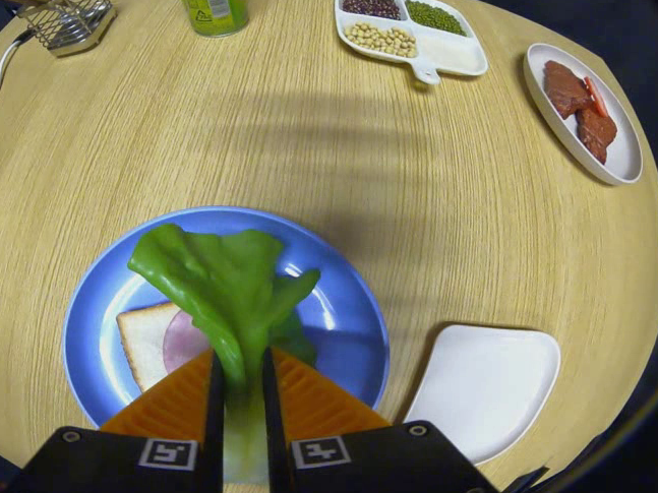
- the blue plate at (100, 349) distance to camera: 7.1 inches.
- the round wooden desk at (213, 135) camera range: 9.3 inches.
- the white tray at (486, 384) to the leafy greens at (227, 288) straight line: 8.1 inches.
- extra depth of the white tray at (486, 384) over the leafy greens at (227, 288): 2.1 inches.
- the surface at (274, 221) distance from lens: 7.4 inches.
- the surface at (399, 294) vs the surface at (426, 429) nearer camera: The surface at (426, 429).
